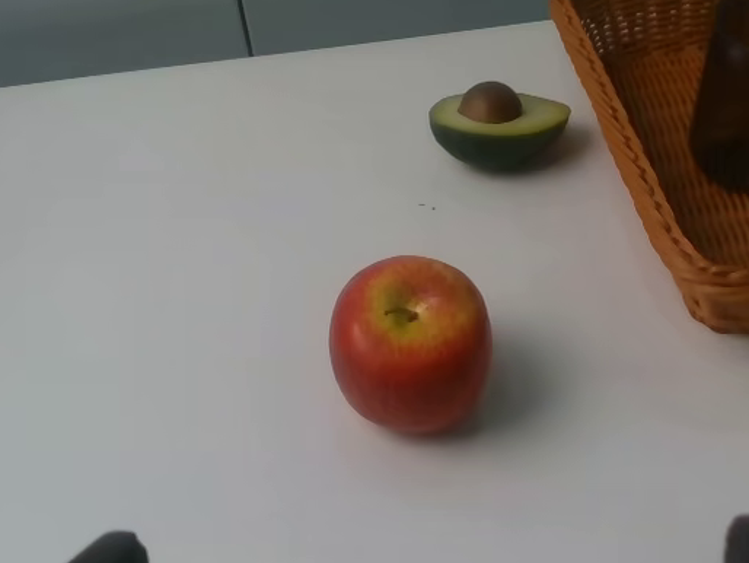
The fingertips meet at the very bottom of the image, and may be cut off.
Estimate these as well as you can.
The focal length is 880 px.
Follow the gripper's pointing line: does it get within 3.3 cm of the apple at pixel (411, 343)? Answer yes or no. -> No
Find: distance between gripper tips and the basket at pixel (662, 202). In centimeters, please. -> 35.0 cm
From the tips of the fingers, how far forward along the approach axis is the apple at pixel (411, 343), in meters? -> 0.256 m
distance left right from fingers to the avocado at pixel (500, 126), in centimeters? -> Right: 5.4 cm
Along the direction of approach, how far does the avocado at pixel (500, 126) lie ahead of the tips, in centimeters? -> 43.2 cm
